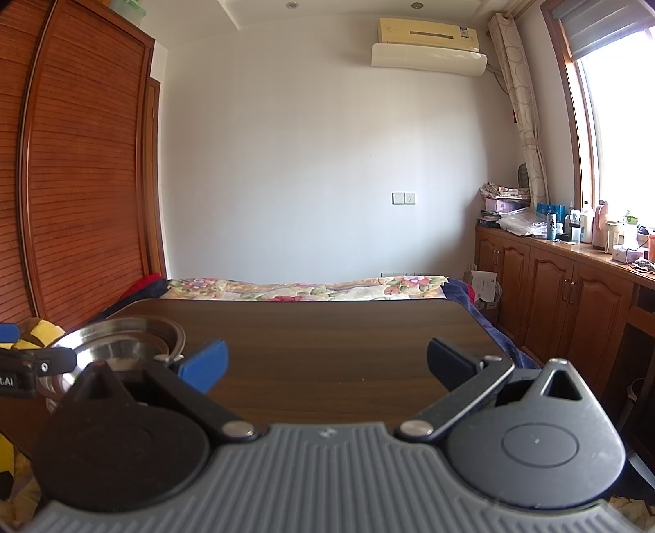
sensor-to-point at (350, 277) distance - 2.2 m.
the floral-covered bed at (303, 287) depth from viewpoint - 1.5 m.
the point at (313, 358)-to-point at (354, 151) depth gap - 1.6 m.
